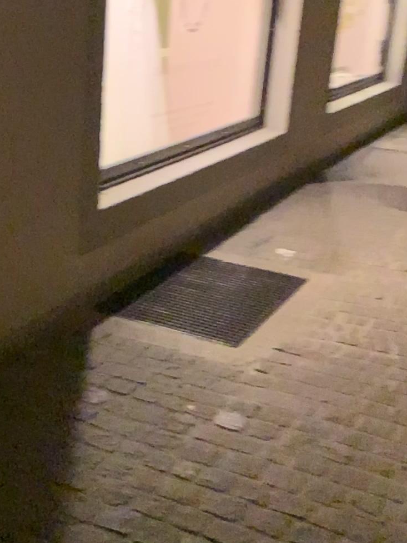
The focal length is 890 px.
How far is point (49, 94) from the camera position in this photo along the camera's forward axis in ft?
9.59

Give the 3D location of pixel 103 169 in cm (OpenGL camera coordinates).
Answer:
(-39, 40, -345)

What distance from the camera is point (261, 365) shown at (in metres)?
3.19

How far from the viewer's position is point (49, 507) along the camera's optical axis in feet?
7.35

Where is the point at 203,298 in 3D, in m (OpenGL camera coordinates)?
(0.00, -0.11, -3.74)

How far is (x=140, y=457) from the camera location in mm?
2523

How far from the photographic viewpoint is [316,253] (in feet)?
14.6

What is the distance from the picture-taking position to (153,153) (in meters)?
4.08

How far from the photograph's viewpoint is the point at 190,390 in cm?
295

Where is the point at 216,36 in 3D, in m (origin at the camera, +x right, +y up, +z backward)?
(0.06, 1.23, -4.63)

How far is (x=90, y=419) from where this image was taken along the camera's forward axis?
2.69m

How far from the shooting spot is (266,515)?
7.63ft
